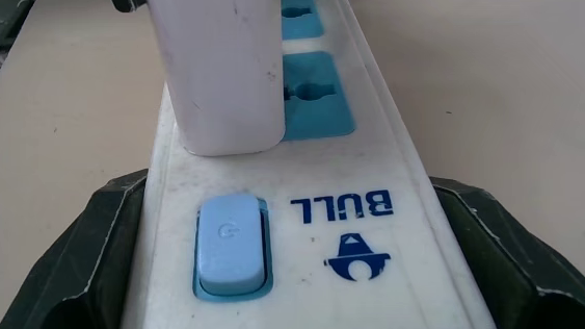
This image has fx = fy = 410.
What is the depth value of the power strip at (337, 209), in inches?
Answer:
About 2.9 in
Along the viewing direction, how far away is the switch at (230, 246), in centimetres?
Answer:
About 6.6 cm
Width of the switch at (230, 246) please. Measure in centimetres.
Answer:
About 1.2 cm
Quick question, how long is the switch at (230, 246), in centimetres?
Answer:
About 1.8 cm
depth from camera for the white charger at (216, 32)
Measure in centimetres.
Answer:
About 6.9 cm
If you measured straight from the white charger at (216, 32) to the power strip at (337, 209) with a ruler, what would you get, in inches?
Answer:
About 1.5 in
